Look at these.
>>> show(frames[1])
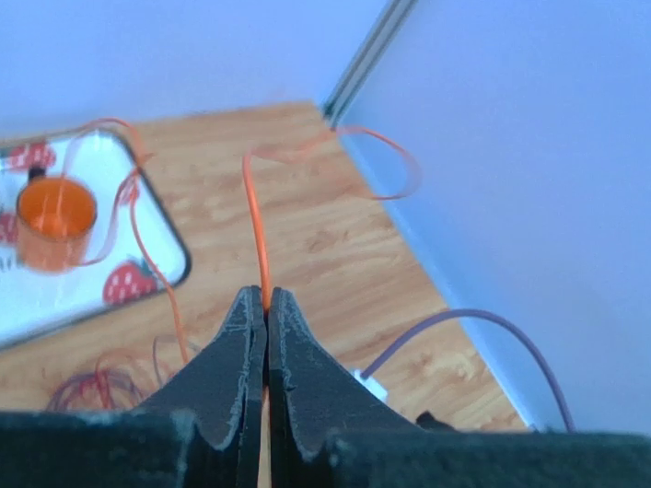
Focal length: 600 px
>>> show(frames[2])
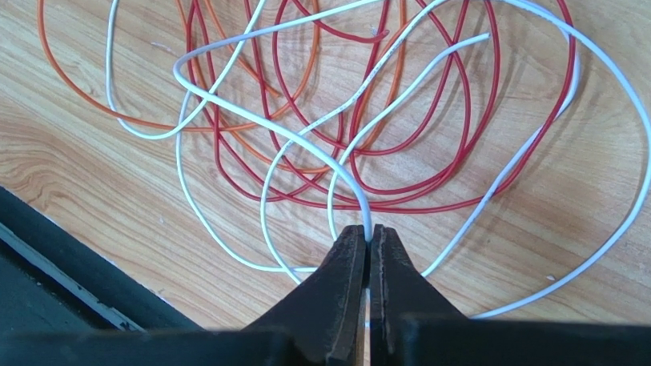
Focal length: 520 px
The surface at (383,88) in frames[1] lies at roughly 41.0 inches from the camera.
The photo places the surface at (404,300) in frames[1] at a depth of 36.3 inches.
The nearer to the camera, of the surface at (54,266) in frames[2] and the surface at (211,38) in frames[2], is the surface at (211,38) in frames[2].
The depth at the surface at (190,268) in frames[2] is 10.2 inches.
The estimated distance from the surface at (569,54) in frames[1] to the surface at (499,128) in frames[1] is 5.6 inches.
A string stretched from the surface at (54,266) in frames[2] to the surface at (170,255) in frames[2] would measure 4.0 inches.
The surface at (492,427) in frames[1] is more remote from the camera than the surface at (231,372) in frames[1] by 30.5 inches.
